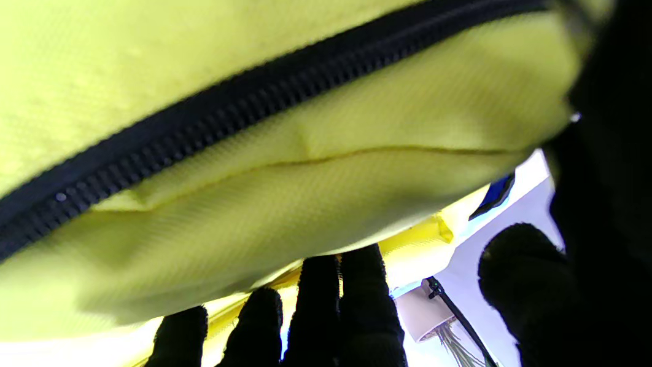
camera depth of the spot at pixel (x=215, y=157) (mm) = 59
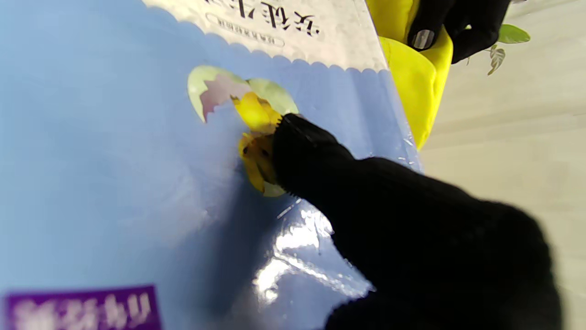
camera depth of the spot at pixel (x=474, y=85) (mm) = 688
